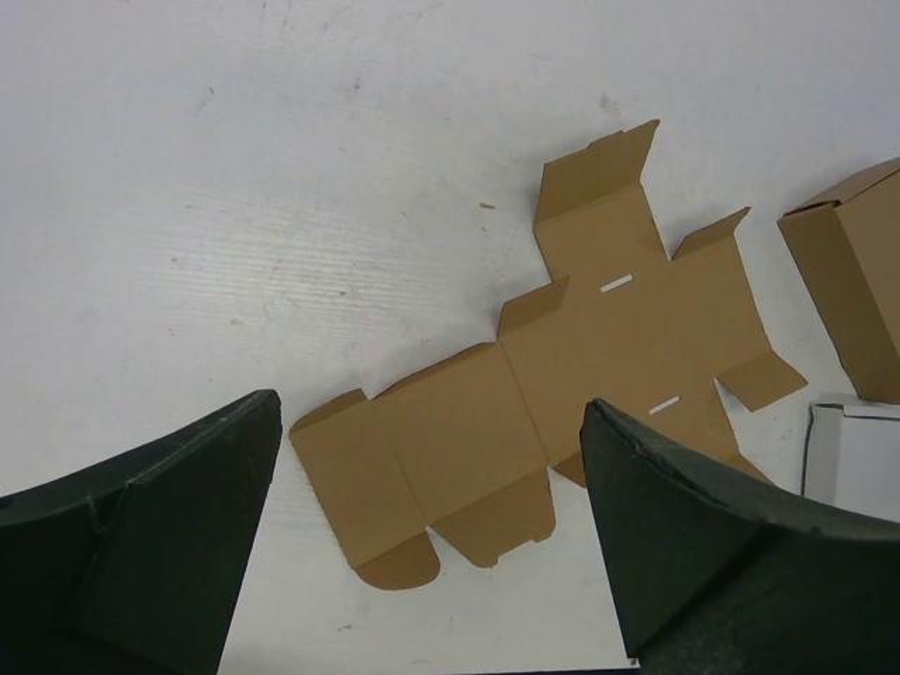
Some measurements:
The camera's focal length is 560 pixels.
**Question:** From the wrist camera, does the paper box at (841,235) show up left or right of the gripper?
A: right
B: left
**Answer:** A

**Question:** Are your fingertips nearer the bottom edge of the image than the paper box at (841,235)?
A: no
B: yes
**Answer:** B

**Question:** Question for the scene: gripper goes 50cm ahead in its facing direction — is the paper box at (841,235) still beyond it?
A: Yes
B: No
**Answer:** B

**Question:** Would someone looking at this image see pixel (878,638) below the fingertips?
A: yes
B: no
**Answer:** A

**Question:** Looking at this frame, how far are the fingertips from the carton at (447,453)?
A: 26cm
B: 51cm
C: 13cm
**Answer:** A

